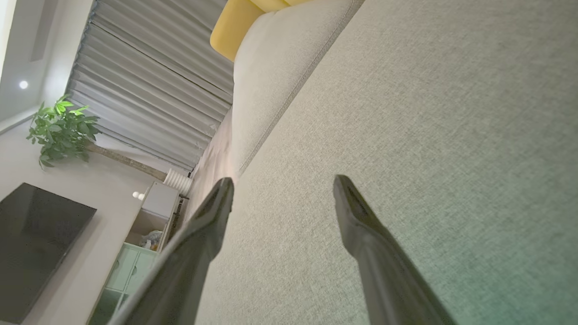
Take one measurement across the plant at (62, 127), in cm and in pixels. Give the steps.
Actual size ≈ 70.2 cm
Endpoints: (58, 100), (67, 158)
Apparent size = √((67 − 58)² + (158 − 100)²) = 59 px
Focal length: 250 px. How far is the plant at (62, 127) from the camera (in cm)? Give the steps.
Depth = focal length × actual size / apparent size = 250 × 70.2 / 59 = 297.5 cm
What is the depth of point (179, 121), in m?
3.824
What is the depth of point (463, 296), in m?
0.117
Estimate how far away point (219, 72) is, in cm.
356.6
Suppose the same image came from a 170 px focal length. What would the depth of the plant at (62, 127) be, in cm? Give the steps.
Depth = focal length × actual size / apparent size = 170 × 70.2 / 59 = 202.3 cm
